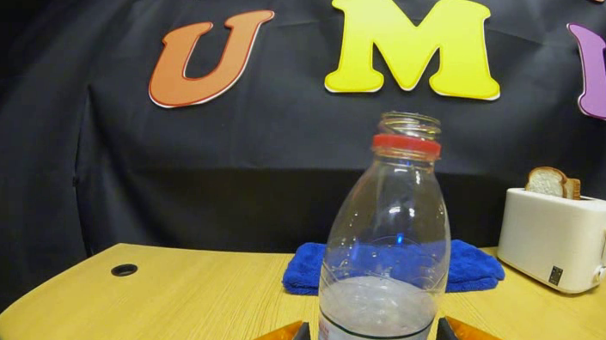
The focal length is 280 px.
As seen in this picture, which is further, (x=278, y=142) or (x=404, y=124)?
(x=278, y=142)

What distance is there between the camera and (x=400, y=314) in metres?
0.09

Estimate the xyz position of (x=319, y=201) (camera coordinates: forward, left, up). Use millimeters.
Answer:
(482, -28, -62)

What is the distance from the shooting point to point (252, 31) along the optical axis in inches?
21.13

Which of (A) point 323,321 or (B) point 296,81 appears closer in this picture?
(A) point 323,321

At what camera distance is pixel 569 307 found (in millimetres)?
178

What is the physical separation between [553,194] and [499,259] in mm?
175

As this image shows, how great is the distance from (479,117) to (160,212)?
2.199 feet

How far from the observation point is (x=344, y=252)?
0.10 metres

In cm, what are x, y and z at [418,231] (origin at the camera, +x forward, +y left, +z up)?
(9.4, -4.3, -2.6)

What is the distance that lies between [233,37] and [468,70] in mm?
494

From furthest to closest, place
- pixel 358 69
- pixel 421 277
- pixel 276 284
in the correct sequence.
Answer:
pixel 358 69, pixel 276 284, pixel 421 277

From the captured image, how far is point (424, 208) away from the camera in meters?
0.10

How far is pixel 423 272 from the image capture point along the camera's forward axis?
0.09m

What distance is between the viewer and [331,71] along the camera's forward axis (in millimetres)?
489

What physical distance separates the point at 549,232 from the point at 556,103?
324mm

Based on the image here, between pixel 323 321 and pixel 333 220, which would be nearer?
pixel 323 321

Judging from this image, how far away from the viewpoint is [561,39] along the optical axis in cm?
32.8

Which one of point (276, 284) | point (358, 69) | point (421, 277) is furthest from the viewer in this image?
point (358, 69)

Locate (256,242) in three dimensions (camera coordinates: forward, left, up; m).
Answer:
(0.508, 0.094, -0.153)

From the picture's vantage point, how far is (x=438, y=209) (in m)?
0.10

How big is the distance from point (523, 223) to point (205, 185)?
572 mm

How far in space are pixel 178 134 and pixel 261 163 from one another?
0.20 meters
